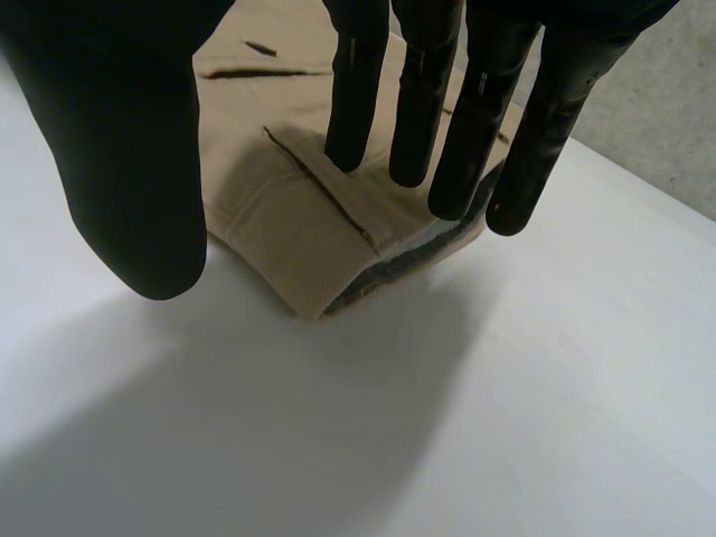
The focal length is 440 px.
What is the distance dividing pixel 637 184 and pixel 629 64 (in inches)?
5.92

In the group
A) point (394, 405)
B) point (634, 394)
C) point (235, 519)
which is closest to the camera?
point (235, 519)

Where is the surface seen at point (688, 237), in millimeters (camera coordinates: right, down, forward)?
(392, -32, 511)

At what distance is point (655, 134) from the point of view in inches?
22.10

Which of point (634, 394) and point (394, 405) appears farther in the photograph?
point (634, 394)

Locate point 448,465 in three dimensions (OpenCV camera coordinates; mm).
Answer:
(52, 111, 243)

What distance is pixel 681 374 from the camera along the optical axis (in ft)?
1.159

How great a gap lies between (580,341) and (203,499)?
28.4 centimetres

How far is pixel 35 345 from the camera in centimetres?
21.5

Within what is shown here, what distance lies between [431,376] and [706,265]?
402 millimetres

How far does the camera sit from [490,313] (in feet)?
1.068

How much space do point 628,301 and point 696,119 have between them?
12.18 inches

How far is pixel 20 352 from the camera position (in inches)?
8.28

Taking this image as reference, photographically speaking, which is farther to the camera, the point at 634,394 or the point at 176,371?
the point at 634,394

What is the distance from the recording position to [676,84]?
533mm

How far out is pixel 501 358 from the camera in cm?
30.2

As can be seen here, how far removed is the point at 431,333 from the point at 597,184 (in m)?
0.368

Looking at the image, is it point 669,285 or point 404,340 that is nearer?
point 404,340

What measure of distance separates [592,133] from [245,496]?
61.5 cm

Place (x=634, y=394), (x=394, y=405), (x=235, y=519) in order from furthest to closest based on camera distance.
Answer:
(x=634, y=394), (x=394, y=405), (x=235, y=519)

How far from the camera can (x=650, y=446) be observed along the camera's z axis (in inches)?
11.66

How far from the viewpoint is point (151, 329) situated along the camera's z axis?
238 millimetres

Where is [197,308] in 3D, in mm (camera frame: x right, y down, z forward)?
(-90, 25, 254)
